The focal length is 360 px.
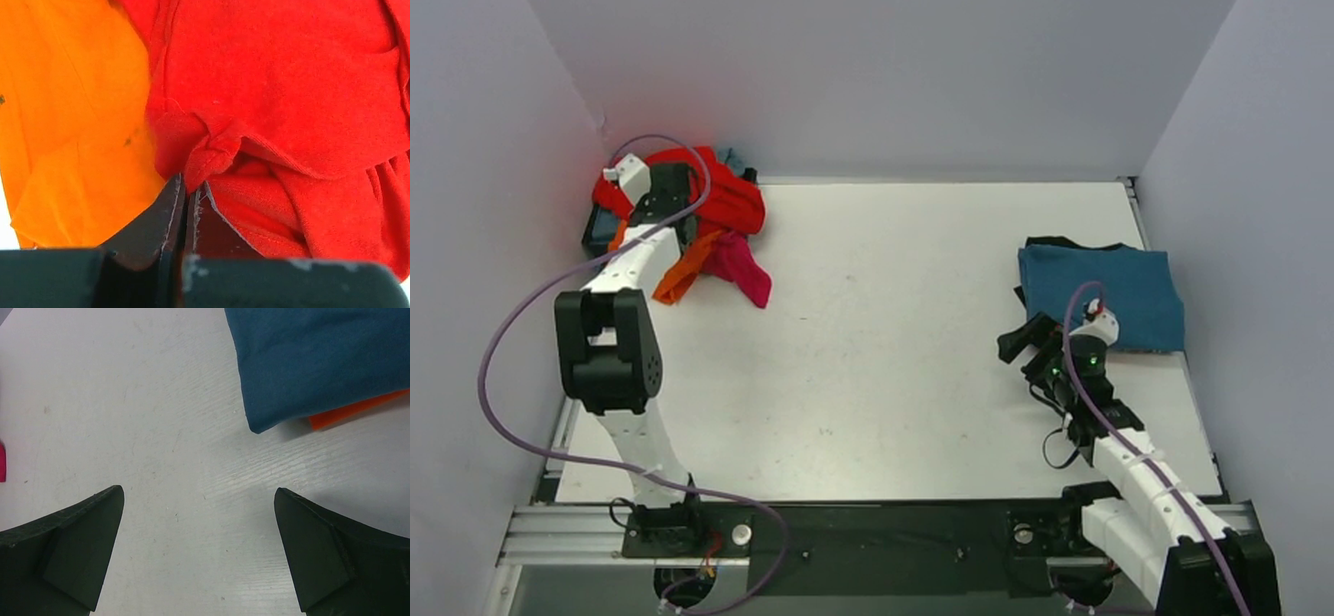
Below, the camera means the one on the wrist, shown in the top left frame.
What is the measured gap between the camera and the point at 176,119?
161 mm

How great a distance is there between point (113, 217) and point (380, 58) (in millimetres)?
159

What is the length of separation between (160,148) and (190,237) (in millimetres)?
80

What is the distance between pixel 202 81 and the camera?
173 millimetres

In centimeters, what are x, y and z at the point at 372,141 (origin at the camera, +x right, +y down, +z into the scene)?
(8.4, -0.6, 18.1)

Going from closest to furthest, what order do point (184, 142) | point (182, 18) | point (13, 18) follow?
point (184, 142)
point (182, 18)
point (13, 18)

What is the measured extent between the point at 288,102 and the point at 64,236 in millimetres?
134

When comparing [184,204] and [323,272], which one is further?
[184,204]

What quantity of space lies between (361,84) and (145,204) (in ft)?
0.405

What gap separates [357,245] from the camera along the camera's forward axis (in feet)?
0.575

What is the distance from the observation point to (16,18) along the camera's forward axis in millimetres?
217

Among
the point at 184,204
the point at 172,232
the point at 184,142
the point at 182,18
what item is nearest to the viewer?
the point at 172,232

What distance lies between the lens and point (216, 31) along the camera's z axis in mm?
176

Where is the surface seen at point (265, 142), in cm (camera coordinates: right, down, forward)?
(2.7, -0.5, 16.2)

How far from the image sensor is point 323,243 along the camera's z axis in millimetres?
168

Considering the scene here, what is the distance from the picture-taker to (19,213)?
0.723 ft

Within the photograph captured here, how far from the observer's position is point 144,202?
17.7cm

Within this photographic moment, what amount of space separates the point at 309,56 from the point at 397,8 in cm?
5.9

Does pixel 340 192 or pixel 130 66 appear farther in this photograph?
pixel 130 66

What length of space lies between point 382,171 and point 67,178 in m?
0.166

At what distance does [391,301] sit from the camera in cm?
3.1

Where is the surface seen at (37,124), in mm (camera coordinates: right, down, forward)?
(-113, -20, 239)

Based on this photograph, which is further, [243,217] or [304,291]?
[243,217]
